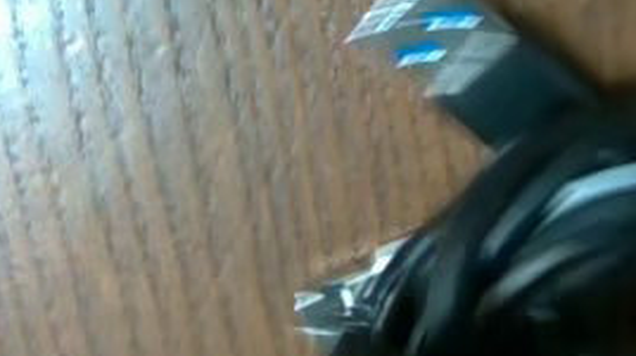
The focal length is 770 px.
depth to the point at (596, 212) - 95 mm
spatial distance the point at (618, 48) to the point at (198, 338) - 72 mm
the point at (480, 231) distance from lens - 99 mm
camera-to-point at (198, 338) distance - 117 mm
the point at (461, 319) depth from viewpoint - 98 mm
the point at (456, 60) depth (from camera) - 101 mm
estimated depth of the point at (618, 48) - 100 mm
